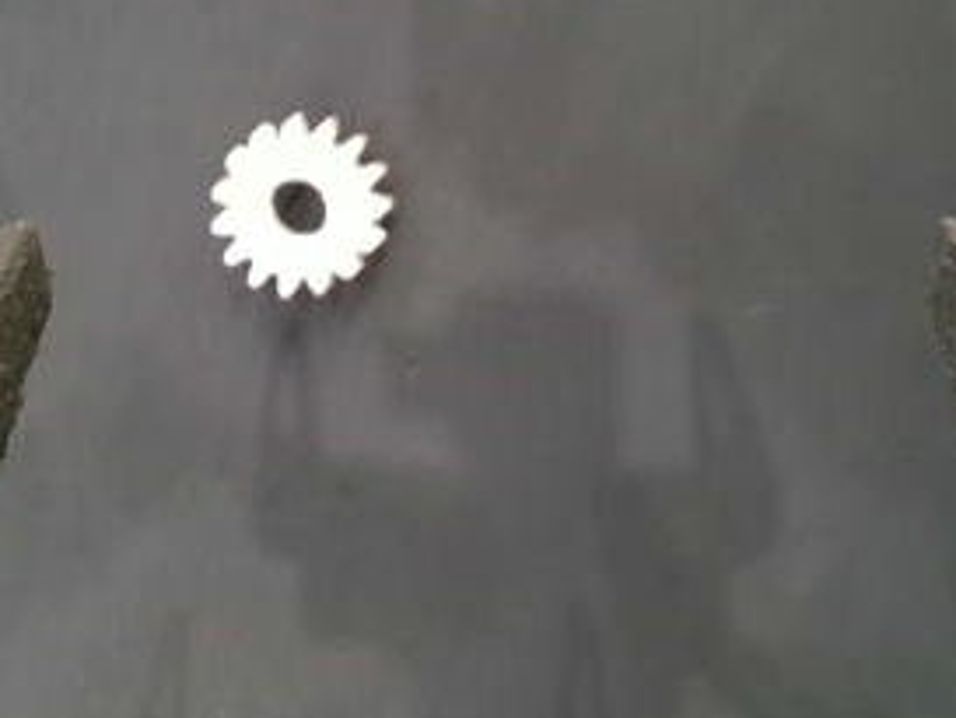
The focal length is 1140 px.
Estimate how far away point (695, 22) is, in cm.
28.6
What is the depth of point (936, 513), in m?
0.28
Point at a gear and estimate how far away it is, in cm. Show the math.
Position in the image: (306, 204)
Edge pixels: (242, 147), (363, 269)
Size in pixels = √((363 - 242)² + (269 - 147)²) = 172 px
Physical size ≈ 4.1 cm
Depth = focal length · physical size / size in pixels = 1140 · 4.1 / 172 = 27.2 cm
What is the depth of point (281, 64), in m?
0.30
